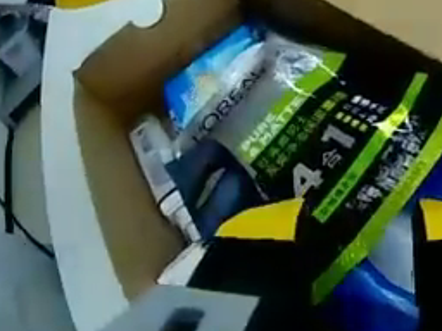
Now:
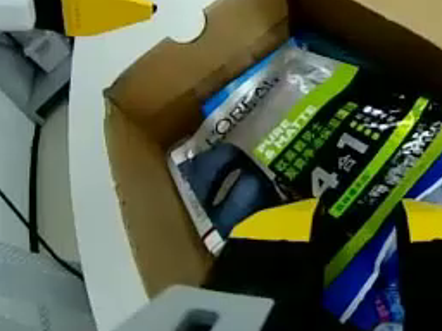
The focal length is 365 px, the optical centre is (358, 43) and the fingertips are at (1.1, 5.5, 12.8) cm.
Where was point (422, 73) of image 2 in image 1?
[363, 54]
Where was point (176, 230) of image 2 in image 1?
[140, 204]
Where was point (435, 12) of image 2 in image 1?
out of view
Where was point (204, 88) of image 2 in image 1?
[165, 70]
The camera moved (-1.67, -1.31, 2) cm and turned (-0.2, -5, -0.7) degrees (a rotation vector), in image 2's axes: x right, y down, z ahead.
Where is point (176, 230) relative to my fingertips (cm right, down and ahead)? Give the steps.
Same point in image 1: (140, 204)
Lens distortion: too large to triangulate
Depth by eye: about 15.7 cm
Right of the camera: about -9.6 cm
Down from the camera: about 9.9 cm
Offset = (right, down, depth) - fingertips = (-9.6, 9.9, 15.7) - (1.1, 5.5, 12.8) = (-10.7, 4.4, 2.9) cm
Would the fingertips close on that exact spot? no
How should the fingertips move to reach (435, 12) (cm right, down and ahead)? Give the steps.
Same point in image 1: out of view, so can't triangulate
Depth by eye: about 17.8 cm
Right of the camera = (x - centre x) * depth / focal length = (435 - 358) * 17.8 / 365 = 3.8 cm
Down from the camera = (y - centre y) * depth / focal length = (12 - 43) * 17.8 / 365 = -1.5 cm
Offset = (right, down, depth) - fingertips = (3.8, -1.5, 17.8) - (1.1, 5.5, 12.8) = (2.7, -7.0, 5.0) cm
Would the fingertips close on that exact spot? no
